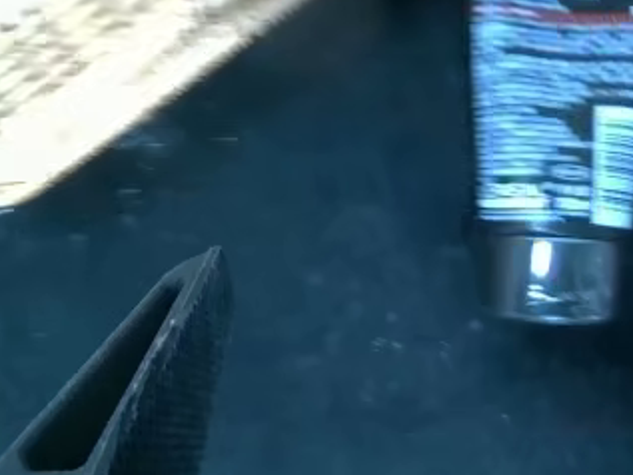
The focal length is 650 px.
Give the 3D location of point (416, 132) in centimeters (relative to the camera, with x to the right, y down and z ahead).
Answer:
(3.6, -3.7, 22.7)

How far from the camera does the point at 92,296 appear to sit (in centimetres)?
26.2

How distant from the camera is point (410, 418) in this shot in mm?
256

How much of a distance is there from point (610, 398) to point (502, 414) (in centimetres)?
4.4

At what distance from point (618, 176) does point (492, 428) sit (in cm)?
11.8

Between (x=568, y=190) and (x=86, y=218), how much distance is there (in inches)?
6.81

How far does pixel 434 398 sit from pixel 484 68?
129 millimetres

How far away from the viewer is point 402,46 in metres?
0.220

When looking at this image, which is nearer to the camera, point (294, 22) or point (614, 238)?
point (614, 238)

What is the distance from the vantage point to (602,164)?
18.6 centimetres

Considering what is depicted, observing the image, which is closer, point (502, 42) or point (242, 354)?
point (502, 42)

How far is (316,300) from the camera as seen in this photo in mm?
249

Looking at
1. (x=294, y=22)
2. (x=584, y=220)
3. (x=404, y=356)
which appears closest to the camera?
(x=584, y=220)

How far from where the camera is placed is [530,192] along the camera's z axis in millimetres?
190

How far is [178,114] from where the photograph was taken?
23.9cm

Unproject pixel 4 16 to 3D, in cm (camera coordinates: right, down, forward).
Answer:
(-9.9, -7.1, 23.1)

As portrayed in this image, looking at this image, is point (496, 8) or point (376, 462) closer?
point (496, 8)

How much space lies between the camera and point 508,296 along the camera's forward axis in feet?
0.638

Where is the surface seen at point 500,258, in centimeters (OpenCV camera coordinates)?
(5.7, 0.6, 19.6)

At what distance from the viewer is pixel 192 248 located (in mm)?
252

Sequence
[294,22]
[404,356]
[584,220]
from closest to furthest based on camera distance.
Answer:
[584,220]
[294,22]
[404,356]

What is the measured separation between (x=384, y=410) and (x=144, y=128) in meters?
0.139

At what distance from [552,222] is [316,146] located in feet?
0.290
